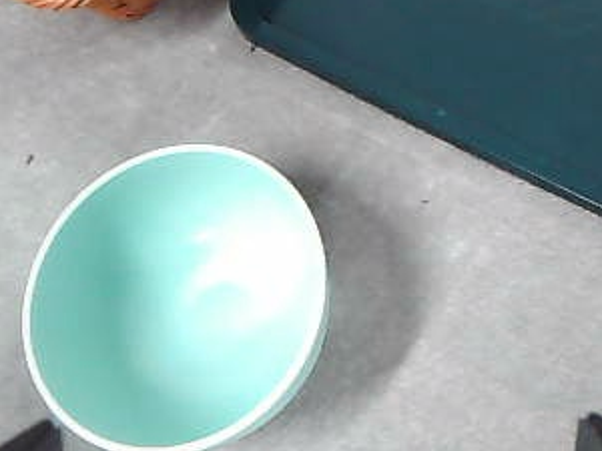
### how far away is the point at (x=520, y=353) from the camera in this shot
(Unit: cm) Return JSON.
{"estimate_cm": 34.4}

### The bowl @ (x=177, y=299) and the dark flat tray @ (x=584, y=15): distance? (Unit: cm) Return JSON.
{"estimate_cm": 21.2}

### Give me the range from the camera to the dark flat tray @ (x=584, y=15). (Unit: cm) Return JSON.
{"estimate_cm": 38.4}

